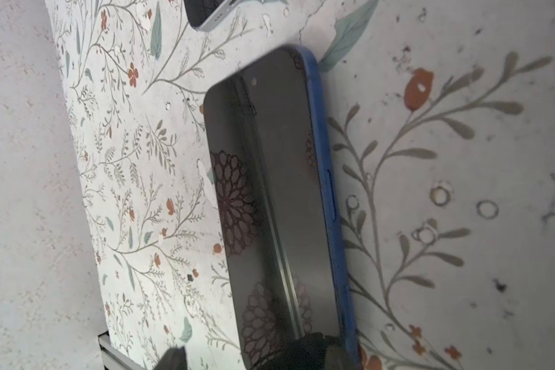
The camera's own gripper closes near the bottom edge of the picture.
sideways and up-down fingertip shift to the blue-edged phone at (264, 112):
right: 0 cm, up: 6 cm
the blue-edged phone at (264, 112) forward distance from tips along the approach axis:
7 cm
